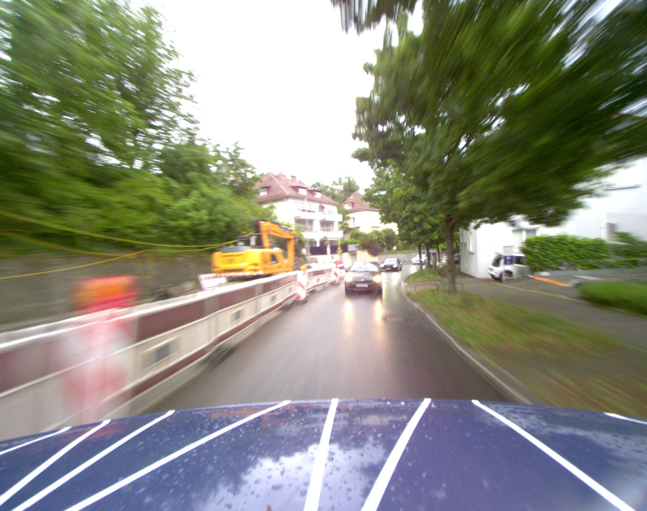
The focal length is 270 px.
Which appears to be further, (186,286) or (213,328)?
(186,286)

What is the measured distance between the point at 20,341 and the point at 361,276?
441 inches

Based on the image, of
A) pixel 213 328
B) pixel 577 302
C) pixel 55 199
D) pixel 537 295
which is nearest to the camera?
pixel 213 328

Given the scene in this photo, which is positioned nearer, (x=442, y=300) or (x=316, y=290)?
(x=442, y=300)

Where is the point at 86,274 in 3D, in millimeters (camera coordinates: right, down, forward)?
(-8906, 747, 10761)

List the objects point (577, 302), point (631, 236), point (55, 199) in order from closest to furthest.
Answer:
point (577, 302), point (55, 199), point (631, 236)

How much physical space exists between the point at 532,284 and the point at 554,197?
7.53 metres

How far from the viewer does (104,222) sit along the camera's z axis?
12.0 meters

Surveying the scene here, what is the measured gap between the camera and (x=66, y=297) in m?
9.90

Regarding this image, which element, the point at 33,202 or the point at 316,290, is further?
the point at 316,290

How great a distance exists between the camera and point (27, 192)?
32.1 feet

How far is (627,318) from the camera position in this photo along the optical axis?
18.7 feet

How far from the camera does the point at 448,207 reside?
6.92 meters

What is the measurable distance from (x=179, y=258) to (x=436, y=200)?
13.8 meters

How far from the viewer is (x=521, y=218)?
15.8ft

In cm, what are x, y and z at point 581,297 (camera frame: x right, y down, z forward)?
(725, 117, 727)

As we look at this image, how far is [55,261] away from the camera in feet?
32.4

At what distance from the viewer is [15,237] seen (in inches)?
353

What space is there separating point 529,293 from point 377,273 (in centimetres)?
610

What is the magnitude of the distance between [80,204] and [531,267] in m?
19.3

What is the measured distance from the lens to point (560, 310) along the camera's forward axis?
6951 mm

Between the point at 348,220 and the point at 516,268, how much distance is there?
45.6 metres

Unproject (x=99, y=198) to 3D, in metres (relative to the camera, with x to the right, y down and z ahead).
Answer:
(-9.68, -2.43, 12.43)
